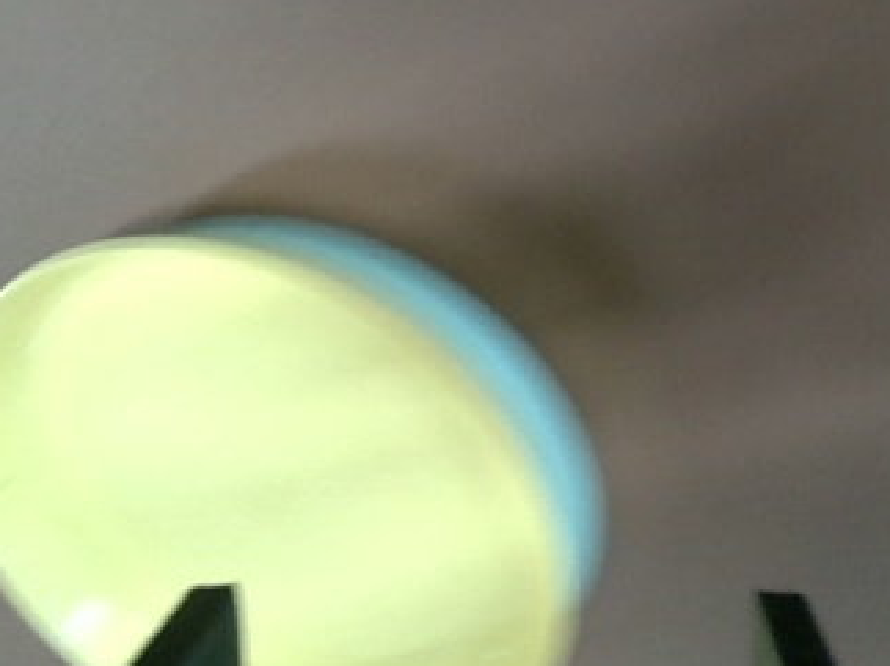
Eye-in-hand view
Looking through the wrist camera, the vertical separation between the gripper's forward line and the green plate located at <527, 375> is 0.4 inches up.
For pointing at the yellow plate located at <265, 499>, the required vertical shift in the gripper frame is down.
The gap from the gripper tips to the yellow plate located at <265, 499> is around 6.6 inches.
